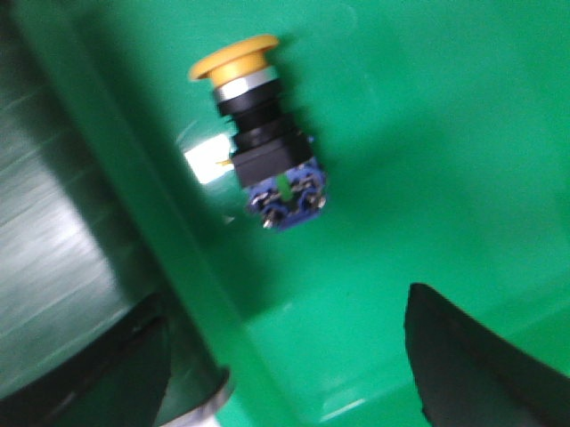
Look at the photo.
Operator: aim check on the button at column 258, row 141, tolerance 50 mm
Return a boolean.
Robot: True
Operator: Give the pixel coordinates of a bright green bin.
Robot: column 419, row 160
